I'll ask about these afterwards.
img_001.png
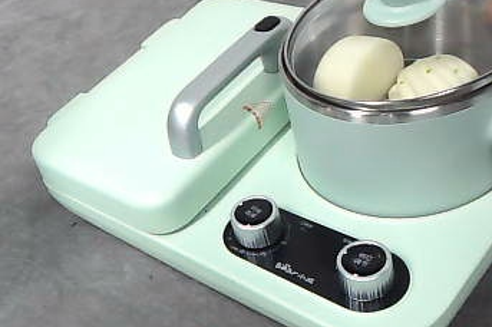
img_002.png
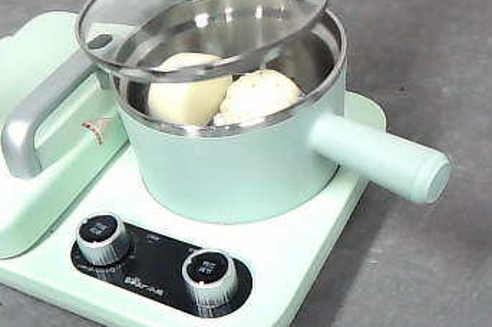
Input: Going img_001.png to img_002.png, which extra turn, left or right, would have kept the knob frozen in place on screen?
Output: left
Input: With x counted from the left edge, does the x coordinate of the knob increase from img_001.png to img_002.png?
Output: no
